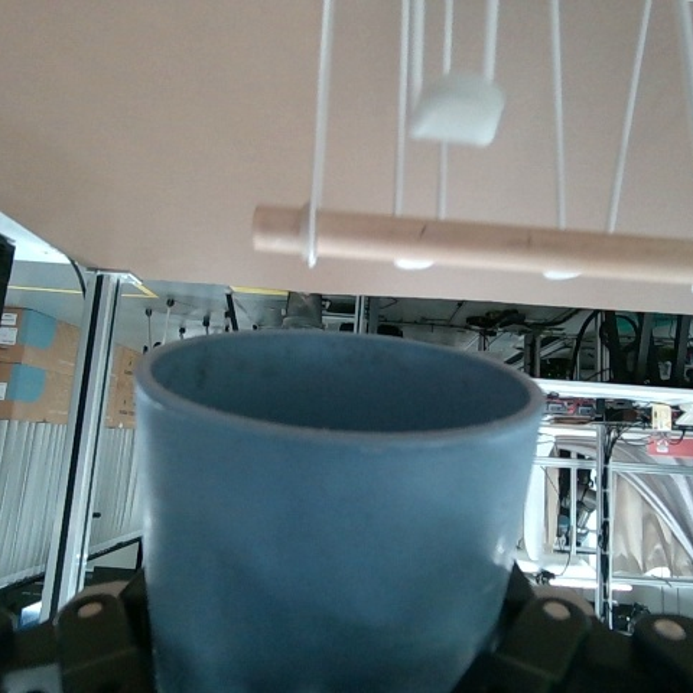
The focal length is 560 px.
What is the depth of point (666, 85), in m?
0.351
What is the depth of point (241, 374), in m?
0.134
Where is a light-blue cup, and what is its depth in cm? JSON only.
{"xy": [337, 477], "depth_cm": 7.6}
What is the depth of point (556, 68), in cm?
33.5
